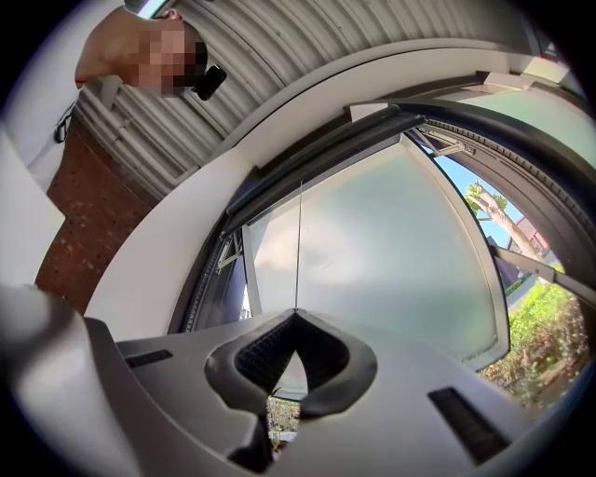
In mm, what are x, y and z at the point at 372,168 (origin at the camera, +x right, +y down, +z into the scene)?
(272, -264, 445)

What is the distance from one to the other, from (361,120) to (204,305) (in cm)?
80.8

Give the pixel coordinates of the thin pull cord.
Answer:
(299,242)

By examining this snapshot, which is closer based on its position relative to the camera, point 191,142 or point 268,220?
point 268,220

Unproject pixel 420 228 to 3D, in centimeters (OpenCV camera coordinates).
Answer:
(35.1, -3.4, 32.7)

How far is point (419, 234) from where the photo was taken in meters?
0.325

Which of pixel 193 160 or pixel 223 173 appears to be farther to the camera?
pixel 193 160

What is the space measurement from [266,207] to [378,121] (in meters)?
0.542

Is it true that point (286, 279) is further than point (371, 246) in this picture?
Yes

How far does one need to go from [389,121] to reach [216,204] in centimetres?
84.4

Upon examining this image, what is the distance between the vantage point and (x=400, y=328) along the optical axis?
0.289 meters

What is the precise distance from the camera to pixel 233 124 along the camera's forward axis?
42.89 inches

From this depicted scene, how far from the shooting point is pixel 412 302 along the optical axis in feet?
0.969

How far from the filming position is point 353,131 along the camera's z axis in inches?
15.53

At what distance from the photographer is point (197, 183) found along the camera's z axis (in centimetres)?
59.6

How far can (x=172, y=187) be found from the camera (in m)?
1.110

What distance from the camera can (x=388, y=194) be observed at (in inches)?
15.64

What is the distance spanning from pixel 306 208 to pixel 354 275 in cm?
30.7
